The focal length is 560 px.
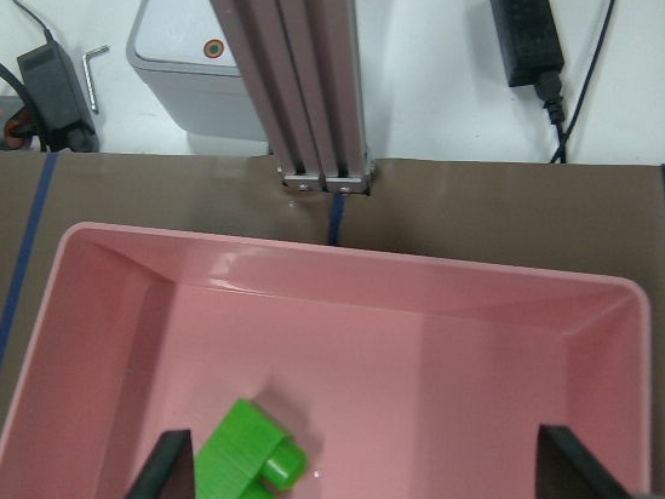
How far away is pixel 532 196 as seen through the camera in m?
0.42

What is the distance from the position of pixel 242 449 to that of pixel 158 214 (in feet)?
0.61

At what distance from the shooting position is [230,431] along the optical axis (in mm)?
351

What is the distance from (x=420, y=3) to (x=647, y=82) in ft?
0.68

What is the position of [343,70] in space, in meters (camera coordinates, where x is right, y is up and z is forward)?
(0.006, 0.092, 0.290)

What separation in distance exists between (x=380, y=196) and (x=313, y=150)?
7.5cm

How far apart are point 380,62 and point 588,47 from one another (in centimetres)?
17.8

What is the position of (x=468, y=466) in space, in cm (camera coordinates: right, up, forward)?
(8.7, -14.0, 36.9)

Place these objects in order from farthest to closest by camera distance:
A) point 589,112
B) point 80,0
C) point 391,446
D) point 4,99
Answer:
1. point 80,0
2. point 4,99
3. point 589,112
4. point 391,446

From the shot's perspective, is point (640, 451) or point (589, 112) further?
point (589, 112)

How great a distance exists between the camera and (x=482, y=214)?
0.42 m

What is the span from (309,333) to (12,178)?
27.1cm

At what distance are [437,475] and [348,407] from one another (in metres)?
0.07

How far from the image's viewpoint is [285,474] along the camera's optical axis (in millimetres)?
345

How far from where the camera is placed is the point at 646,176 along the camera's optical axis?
42.0 centimetres

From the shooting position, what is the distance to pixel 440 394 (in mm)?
382

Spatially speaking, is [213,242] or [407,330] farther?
[407,330]

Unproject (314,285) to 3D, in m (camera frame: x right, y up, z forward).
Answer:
(-0.012, -0.023, 0.370)

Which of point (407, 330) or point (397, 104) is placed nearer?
point (407, 330)

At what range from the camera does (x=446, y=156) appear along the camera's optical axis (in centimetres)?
47.8

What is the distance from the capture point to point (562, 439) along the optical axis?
137 millimetres

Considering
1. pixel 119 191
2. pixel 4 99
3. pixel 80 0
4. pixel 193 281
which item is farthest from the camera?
pixel 80 0

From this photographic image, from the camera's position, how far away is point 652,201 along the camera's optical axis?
415 millimetres
